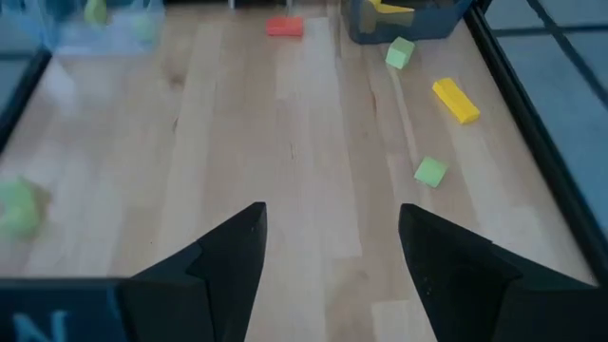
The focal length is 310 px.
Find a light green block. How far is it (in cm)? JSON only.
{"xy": [20, 217], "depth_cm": 35.6}
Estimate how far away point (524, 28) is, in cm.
161.3
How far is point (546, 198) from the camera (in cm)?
37.5
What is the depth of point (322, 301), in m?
0.323
